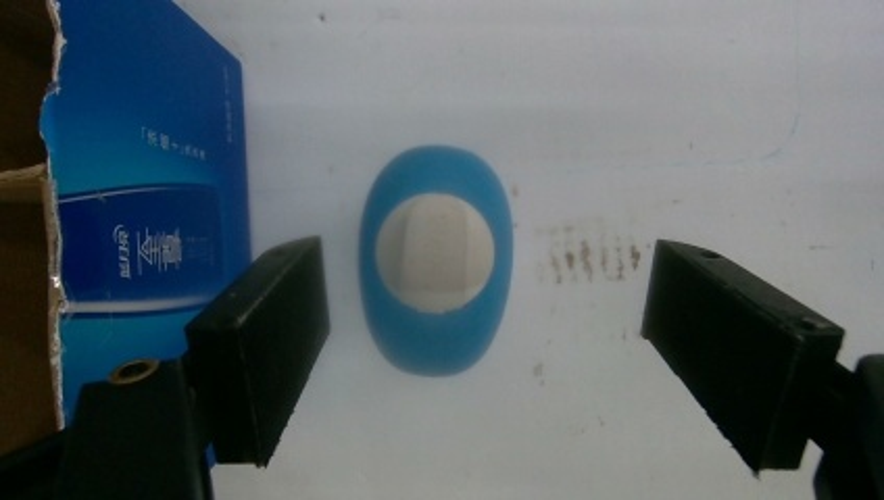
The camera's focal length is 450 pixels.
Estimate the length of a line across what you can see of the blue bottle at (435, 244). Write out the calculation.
Actual span: about 15.7 cm
Edge pixels: (435, 146), (435, 373)
Span in pixels = 373 - 146 = 227 px
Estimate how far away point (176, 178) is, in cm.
22.2
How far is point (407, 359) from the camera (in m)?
0.317
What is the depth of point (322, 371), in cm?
31.7
